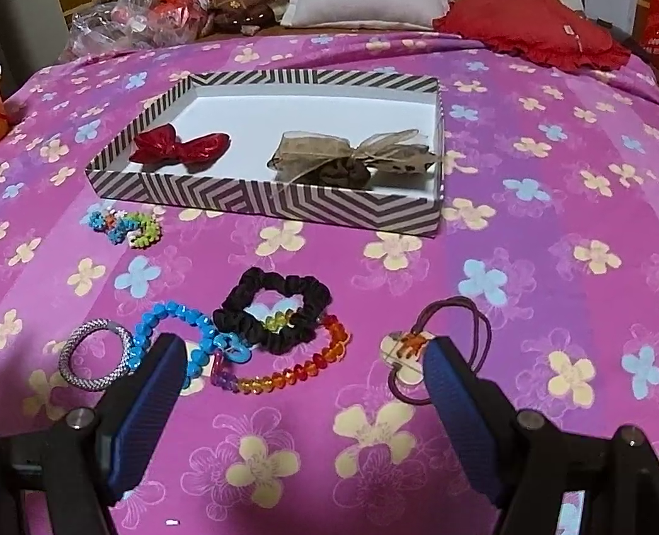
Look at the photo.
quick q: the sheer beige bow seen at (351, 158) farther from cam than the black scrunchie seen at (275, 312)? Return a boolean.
True
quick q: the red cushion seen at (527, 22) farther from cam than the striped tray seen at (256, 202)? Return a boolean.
True
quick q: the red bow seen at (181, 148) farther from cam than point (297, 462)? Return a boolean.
True
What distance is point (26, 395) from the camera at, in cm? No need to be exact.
20 centimetres
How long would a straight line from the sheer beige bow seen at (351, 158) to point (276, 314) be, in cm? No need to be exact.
13 centimetres
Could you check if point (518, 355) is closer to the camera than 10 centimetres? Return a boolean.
False
